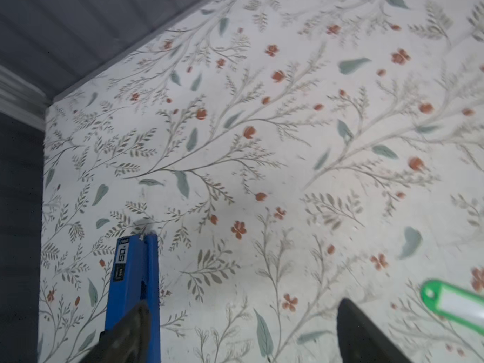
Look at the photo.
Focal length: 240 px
What left-right shift would put the TCP in line with the green key tag?
=> Right by 15.7 cm.
Suppose you drive the end effector forward by 10 cm. Would you still come up short of the green key tag?
=> No.
